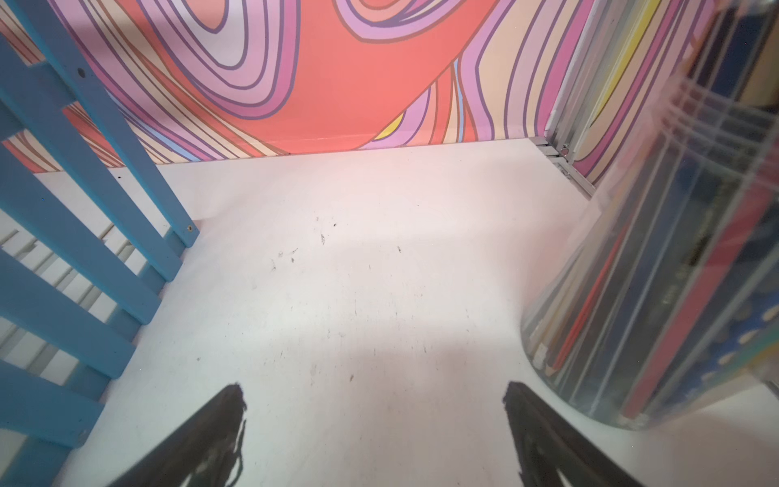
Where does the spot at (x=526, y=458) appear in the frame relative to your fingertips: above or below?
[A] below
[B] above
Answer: [A]
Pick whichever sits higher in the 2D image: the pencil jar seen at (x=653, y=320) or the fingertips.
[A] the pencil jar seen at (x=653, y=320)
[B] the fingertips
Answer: [A]
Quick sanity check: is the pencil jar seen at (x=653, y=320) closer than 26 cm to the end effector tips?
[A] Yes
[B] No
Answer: [A]
